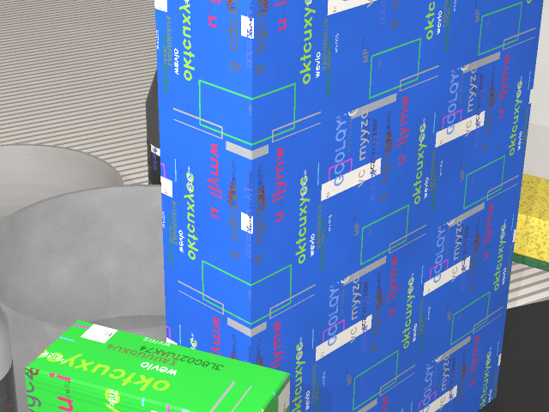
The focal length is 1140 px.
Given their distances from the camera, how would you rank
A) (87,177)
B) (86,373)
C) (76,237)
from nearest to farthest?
(86,373)
(76,237)
(87,177)

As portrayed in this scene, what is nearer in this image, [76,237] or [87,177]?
[76,237]

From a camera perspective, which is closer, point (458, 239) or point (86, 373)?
point (86, 373)

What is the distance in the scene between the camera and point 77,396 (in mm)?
418

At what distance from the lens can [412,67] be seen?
500 millimetres

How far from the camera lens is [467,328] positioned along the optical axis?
61.7cm

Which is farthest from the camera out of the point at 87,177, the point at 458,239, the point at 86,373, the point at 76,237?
the point at 87,177

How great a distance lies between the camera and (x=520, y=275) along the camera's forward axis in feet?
2.63

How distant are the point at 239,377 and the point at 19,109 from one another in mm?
710

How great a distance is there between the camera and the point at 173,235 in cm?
49.1

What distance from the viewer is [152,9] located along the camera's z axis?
1.37 metres

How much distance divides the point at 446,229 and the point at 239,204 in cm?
15.0

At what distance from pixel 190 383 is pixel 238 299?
0.07 meters

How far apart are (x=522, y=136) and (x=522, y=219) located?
0.22 meters

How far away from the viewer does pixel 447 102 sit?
1.739 ft

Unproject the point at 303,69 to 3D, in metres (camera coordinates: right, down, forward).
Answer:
(0.011, -0.053, 0.446)

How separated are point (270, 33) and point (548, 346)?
0.38 m

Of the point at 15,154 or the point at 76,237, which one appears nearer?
the point at 76,237

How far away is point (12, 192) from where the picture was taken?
881 mm

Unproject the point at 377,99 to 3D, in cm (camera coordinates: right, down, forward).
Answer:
(4.4, -4.5, 48.9)

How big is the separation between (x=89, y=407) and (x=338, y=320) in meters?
0.14

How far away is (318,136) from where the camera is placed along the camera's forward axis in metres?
0.47

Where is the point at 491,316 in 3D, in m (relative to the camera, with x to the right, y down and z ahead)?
(0.120, 0.061, 0.633)
